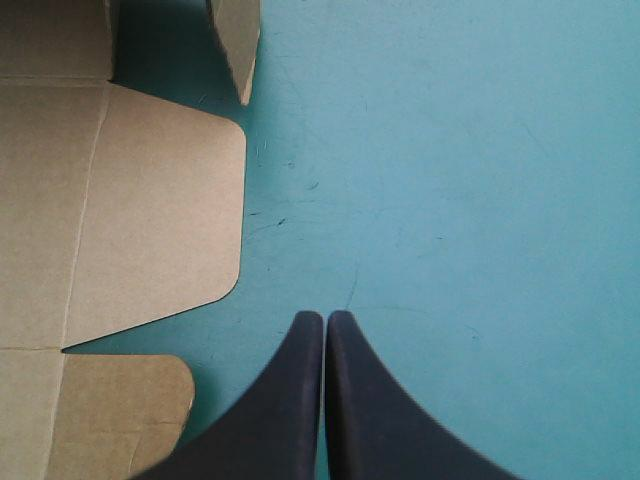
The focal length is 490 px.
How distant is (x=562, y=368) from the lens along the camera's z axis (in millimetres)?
294

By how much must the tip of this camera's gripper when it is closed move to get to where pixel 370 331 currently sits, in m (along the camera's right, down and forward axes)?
(0.030, 0.036, 0.173)

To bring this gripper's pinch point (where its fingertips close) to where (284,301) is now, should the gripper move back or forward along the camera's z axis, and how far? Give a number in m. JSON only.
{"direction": "forward", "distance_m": 0.176}

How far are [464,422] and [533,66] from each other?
25.5 centimetres

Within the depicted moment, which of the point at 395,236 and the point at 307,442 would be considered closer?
the point at 307,442

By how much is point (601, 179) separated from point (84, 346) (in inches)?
13.57

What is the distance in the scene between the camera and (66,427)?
267 millimetres

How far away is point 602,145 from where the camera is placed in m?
0.348

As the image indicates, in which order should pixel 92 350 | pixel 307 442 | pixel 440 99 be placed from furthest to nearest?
pixel 440 99
pixel 92 350
pixel 307 442

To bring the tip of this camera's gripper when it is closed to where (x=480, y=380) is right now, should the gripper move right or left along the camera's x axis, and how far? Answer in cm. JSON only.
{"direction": "right", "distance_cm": 9.3}

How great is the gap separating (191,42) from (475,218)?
0.234 metres

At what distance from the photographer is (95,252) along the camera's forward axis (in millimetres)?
301

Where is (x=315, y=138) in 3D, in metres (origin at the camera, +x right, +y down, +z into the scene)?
(-0.002, -0.054, 0.337)

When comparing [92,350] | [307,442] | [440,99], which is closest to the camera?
[307,442]

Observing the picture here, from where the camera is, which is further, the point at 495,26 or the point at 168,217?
the point at 495,26

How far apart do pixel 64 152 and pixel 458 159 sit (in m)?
0.260

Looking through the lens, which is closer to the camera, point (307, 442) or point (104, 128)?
point (307, 442)

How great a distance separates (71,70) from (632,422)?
1.367 feet

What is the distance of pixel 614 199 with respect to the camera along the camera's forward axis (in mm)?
334

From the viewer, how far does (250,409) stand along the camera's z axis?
7.7cm

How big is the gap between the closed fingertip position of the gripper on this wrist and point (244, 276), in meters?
0.186

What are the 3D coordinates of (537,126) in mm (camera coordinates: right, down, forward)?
(154, -64, 351)

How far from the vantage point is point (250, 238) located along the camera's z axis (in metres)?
0.310

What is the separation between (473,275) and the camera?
1.020 ft

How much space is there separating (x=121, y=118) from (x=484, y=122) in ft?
0.818

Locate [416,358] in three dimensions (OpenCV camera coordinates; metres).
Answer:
(0.057, 0.083, 0.291)

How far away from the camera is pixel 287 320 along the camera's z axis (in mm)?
294
